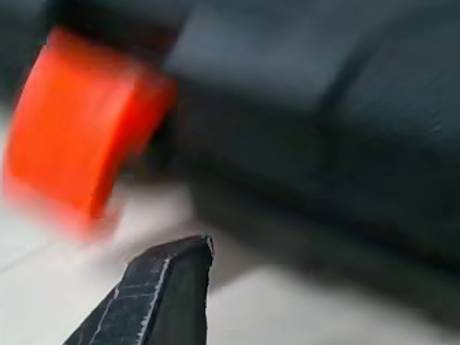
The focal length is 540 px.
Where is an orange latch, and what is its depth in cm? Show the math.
Pixel: (92, 106)
Opposite edges: (19, 102), (128, 157)
Size in pixels = sqrt((128 - 19)^2 + (157 - 102)^2) = 122 px
True size: about 2.9 cm
Depth = focal length * true size / size in pixels = 540 * 2.9 / 122 = 12.8 cm
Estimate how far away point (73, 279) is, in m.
0.148
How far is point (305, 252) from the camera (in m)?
0.155
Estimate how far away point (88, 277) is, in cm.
14.9
